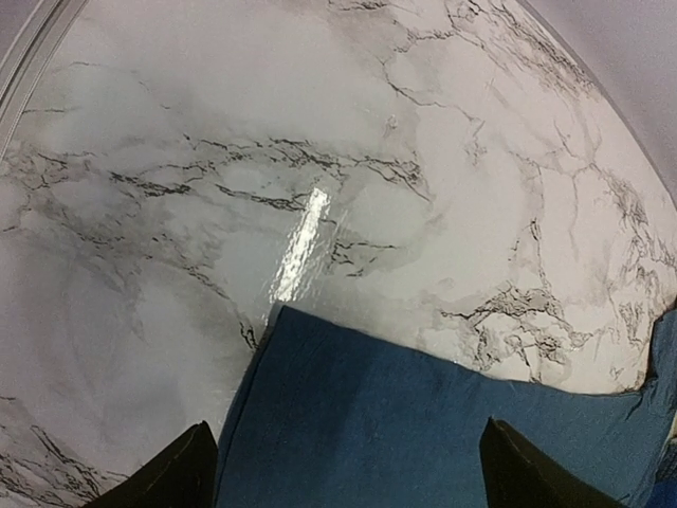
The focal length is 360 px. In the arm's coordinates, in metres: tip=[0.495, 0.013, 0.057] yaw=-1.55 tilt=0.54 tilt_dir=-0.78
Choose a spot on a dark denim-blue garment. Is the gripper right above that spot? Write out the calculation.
Dark denim-blue garment: pixel (346, 418)
Where the gripper would land: (300, 385)
Offset right in the image: about 0.021 m
Offset up in the image: about -0.020 m
Image right, in the arm's axes = (cos(yaw), sin(yaw)) = (cos(-1.55), sin(-1.55)) = (0.021, -1.000)
Image up, in the arm's axes = (-sin(yaw), cos(yaw)) = (1.000, 0.021)
Move = offset right * image right + offset up * image up = 0.021 * (0.021, -1.000) + (-0.020) * (1.000, 0.021) = (-0.020, -0.021) m
Goal = tip + move = (0.495, 0.013) + (-0.020, -0.021) = (0.475, -0.008) m
Distance to move = sqrt((-0.020)^2 + (-0.021)^2) = 0.029 m
Lined up (within 0.02 m)? 0.029 >= 0.02, so no
